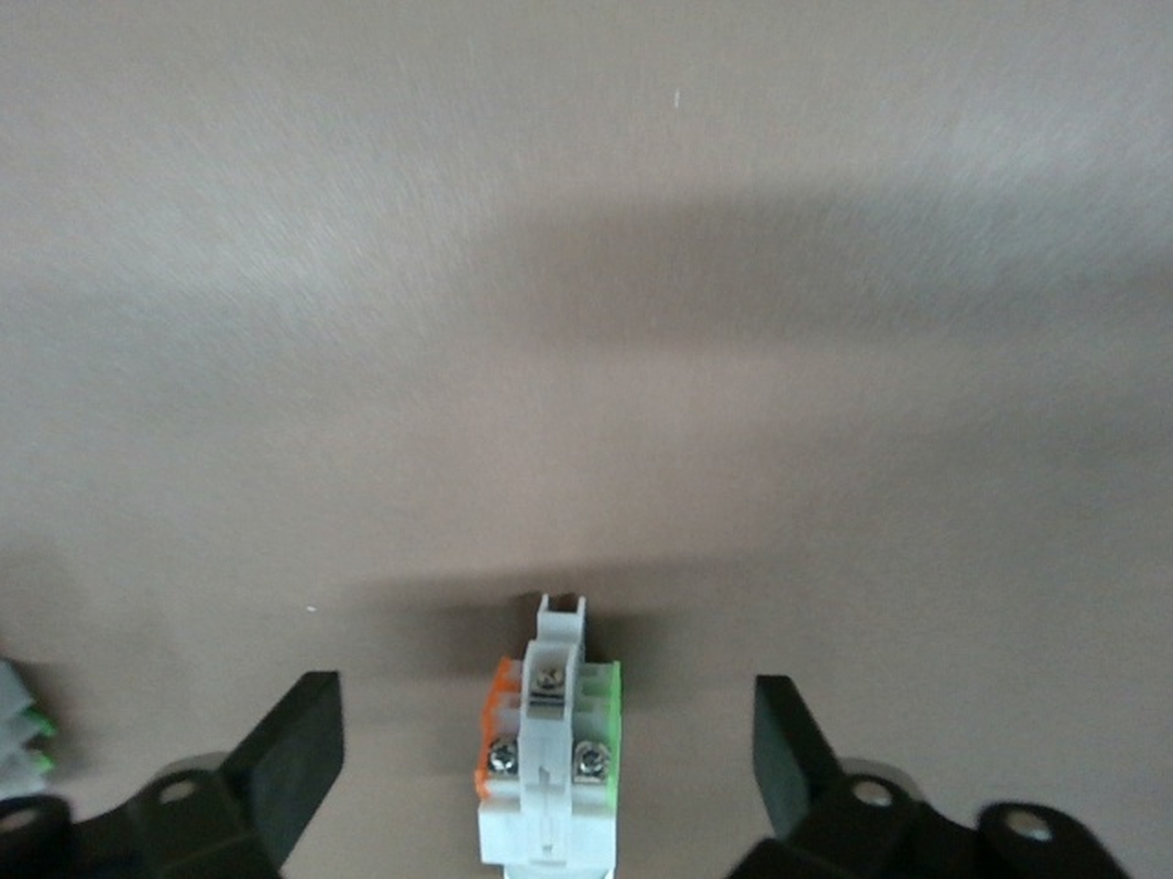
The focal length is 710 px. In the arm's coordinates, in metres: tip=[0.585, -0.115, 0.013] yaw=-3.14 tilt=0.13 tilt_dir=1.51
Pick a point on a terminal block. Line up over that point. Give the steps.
Terminal block: pixel (547, 751)
Where the gripper would land: (547, 715)
Offset right in the image: about 0.001 m
Offset up in the image: about 0.003 m
Image right, in the arm's axes = (cos(yaw), sin(yaw)) = (cos(-3.14), sin(-3.14)) = (-1.000, -0.002)
Image up, in the arm's axes = (-sin(yaw), cos(yaw)) = (0.002, -1.000)
Move = offset right * image right + offset up * image up = 0.001 * (-1.000, -0.002) + 0.003 * (0.002, -1.000) = (-0.001, -0.003) m
New position = tip + move = (0.585, -0.115) + (-0.001, -0.003) = (0.584, -0.118) m
Length of the move = sqrt((-0.001)^2 + (-0.003)^2) = 0.003 m
Already lined up (within 0.02 m)? 0.003 < 0.02, so yes
